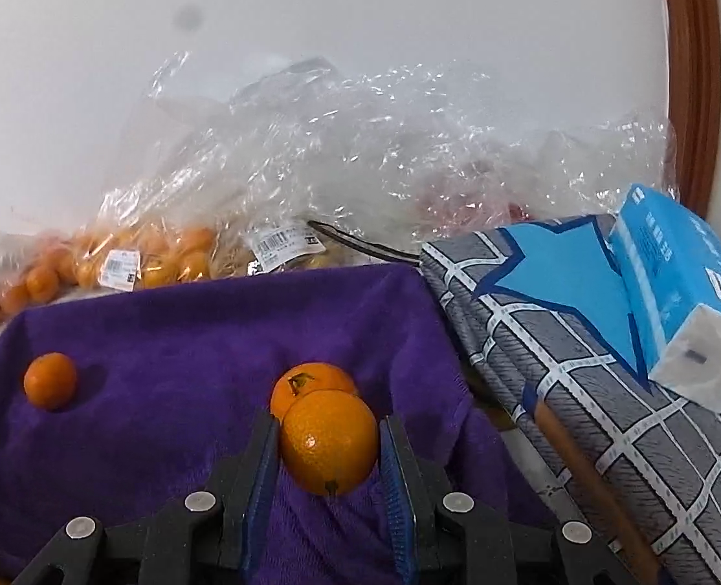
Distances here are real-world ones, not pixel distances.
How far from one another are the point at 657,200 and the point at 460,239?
0.15 m

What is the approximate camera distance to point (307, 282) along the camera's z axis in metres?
0.26

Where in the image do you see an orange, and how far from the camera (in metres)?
[329,445], 0.101 metres

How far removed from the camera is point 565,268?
234mm

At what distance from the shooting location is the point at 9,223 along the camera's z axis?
1.252 ft

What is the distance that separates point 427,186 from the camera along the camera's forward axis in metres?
0.34

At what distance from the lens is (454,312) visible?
0.23 m

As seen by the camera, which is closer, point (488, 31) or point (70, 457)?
point (70, 457)

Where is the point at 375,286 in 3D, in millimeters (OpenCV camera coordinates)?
(10, -4, 250)

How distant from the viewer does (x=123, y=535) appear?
6.0cm

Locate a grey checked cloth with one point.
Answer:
(677, 468)

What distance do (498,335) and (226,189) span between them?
27.7 cm

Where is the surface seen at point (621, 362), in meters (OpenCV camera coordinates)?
(0.137, 0.033, 0.173)

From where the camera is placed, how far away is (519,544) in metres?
0.07

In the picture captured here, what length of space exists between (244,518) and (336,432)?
0.04 meters

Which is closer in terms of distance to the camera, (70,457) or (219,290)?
(70,457)

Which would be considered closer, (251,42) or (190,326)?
(190,326)

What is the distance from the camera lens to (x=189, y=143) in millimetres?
354

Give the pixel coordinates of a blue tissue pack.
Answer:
(690, 313)

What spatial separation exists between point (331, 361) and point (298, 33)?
31.3cm
